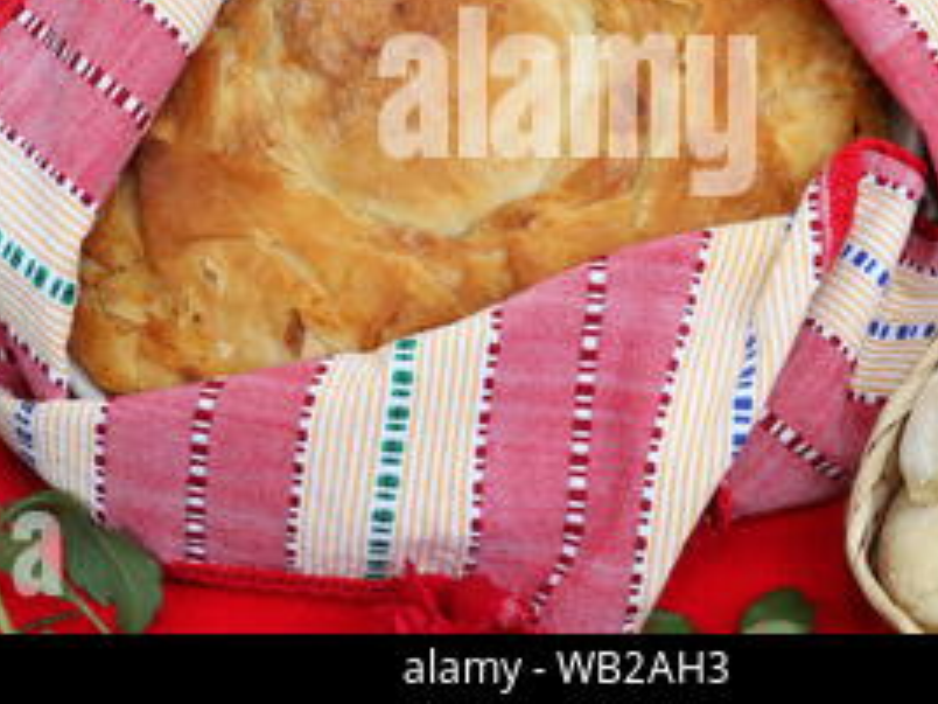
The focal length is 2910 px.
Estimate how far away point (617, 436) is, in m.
1.030
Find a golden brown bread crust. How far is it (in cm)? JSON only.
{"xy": [309, 96], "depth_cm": 105.7}
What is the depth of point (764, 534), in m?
1.085
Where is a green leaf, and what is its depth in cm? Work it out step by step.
Pixel: (85, 558)
Edge pixels: (5, 513), (159, 597)
Size in the image = sqrt((159 - 5)**2 + (597 - 513)**2) = 175 px
Actual size ~ 6.3 cm
Depth = focal length * actual size / size in the image = 2910 * 6.3 / 175 = 104.8 cm
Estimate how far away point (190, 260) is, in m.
1.051
